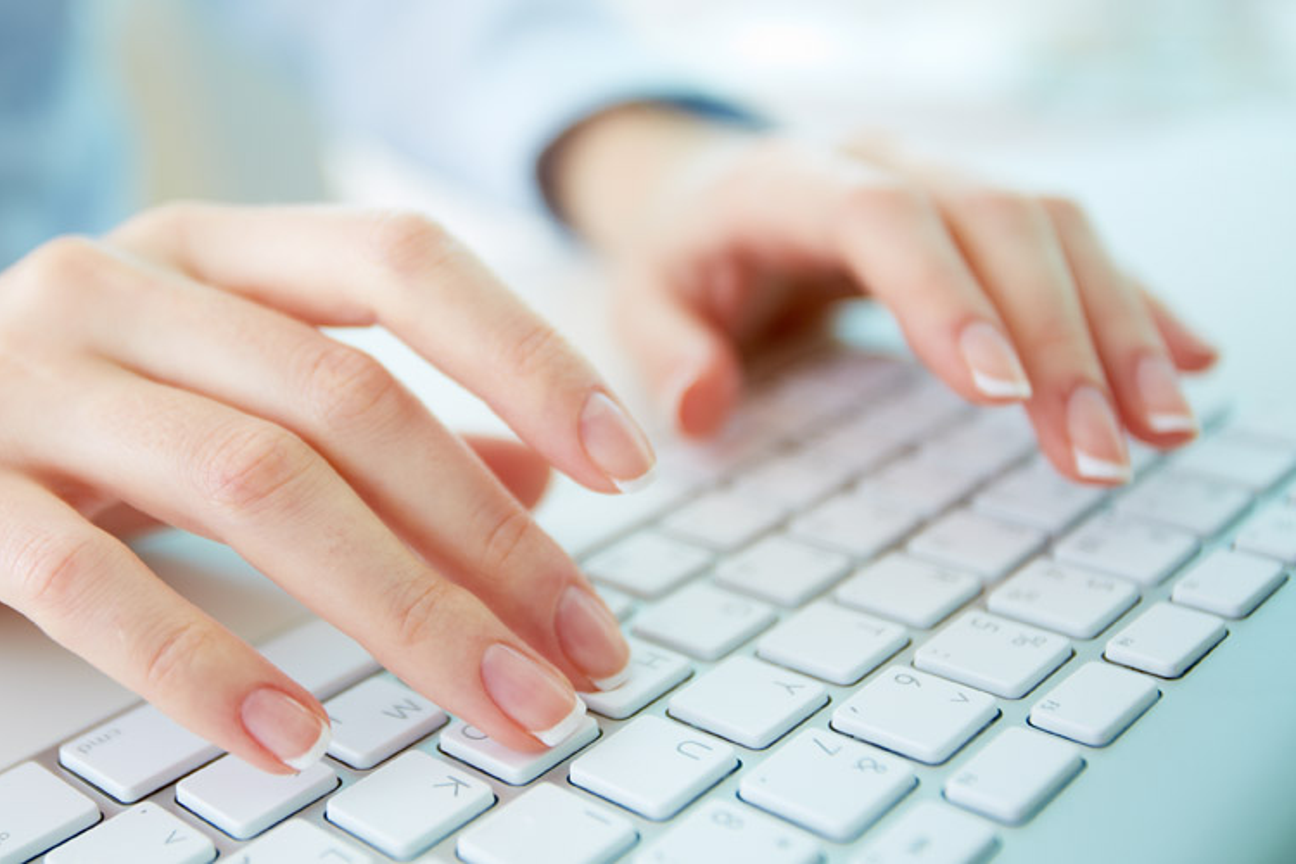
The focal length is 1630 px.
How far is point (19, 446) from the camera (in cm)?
19.6
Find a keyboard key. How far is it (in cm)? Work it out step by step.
Pixel: (828, 783)
Edges: (742, 783), (916, 783)
Size in pixels = 916 - 742 = 174 px
Physical size ≈ 1.7 cm
Distance = focal length * physical size / size in pixels = 1630 * 1.7 / 174 = 15.9 cm
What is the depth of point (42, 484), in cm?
19.5
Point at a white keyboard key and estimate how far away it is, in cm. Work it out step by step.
Pixel: (654, 766)
Edges: (571, 775), (736, 759)
Size in pixels = sqrt((736 - 571)^2 + (775 - 759)^2) = 166 px
Physical size ≈ 1.6 cm
Distance = focal length * physical size / size in pixels = 1630 * 1.6 / 166 = 15.7 cm
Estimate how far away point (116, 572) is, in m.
0.181
